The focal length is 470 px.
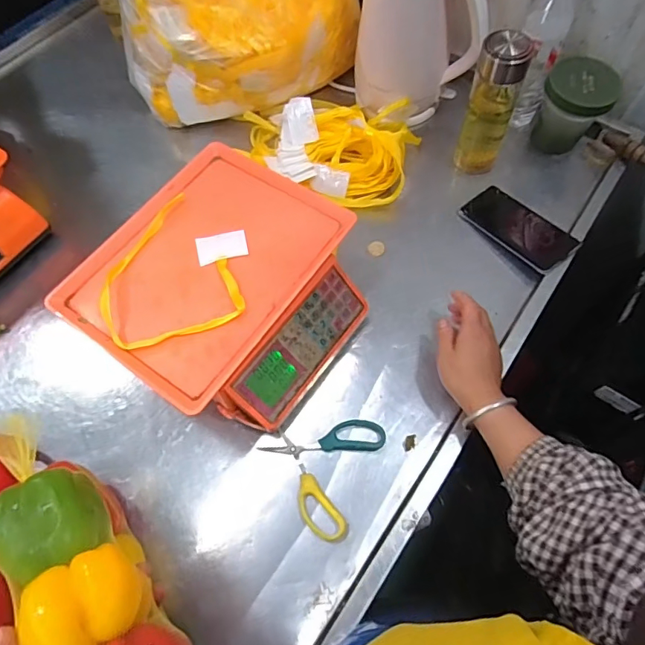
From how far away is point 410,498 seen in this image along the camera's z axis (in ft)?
1.706

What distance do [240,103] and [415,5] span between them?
299mm

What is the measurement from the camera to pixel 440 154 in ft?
2.462

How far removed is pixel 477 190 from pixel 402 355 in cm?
30.1

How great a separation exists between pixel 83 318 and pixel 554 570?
52.2 cm

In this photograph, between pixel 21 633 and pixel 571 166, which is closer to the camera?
pixel 21 633

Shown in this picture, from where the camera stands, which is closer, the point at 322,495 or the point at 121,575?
the point at 121,575

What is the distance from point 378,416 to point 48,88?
850 millimetres

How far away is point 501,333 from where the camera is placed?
1.967 ft

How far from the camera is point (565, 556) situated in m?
0.369

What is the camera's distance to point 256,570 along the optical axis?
0.516m

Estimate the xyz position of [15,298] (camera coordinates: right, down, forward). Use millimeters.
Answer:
(-457, -36, 709)

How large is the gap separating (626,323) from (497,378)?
0.343 meters

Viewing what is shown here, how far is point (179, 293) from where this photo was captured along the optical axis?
21.22 inches

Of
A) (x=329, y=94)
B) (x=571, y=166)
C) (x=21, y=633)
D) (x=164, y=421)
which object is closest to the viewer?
(x=21, y=633)

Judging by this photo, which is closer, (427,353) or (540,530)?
(540,530)

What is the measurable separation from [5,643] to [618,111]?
3.255ft

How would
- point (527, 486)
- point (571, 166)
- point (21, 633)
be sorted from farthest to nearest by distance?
point (571, 166) > point (527, 486) > point (21, 633)

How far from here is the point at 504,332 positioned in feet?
1.972

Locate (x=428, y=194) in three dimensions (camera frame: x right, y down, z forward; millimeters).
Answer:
(166, -199, 717)

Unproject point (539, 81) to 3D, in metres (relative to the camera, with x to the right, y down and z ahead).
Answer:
(0.331, -0.367, 0.697)

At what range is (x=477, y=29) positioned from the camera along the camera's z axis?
65.2 cm

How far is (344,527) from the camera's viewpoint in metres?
0.519
